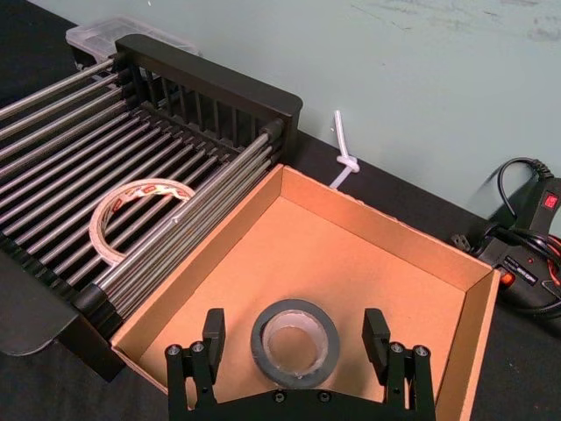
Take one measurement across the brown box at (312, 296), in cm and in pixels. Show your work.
Real size ≈ 21.5 cm
Endpoints: (176, 269), (487, 331)
Size in pixels = sqrt((487 - 176)^2 + (331 - 269)^2) = 317 px
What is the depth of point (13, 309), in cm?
16.7
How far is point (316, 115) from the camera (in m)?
0.40
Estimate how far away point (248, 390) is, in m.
0.23
